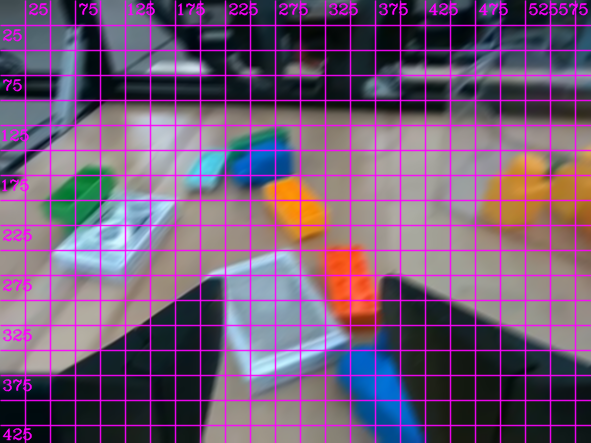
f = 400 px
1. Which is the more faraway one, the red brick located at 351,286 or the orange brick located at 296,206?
The orange brick.
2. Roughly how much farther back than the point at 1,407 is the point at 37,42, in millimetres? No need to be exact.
My estimate is 3265 mm.
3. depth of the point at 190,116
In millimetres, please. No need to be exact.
Somewhere near 547 mm.
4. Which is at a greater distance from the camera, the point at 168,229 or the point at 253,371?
That would be the point at 168,229.
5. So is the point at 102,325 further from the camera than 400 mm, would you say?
Nope.
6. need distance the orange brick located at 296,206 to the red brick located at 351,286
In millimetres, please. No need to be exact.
Just about 99 mm.
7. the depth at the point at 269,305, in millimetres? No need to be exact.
264 mm from the camera.
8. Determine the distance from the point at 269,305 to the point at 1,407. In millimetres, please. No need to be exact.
Roughly 235 mm.
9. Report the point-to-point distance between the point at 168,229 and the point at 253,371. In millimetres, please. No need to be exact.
They're about 171 mm apart.
